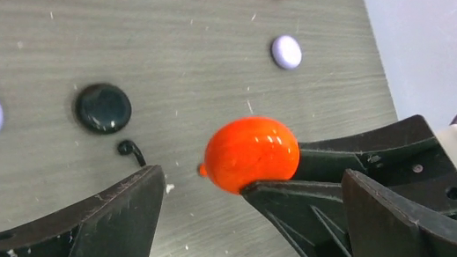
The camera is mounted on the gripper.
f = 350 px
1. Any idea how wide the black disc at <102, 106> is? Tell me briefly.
Close to 1.8 inches.
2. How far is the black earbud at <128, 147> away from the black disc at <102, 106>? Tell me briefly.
About 1.8 inches.
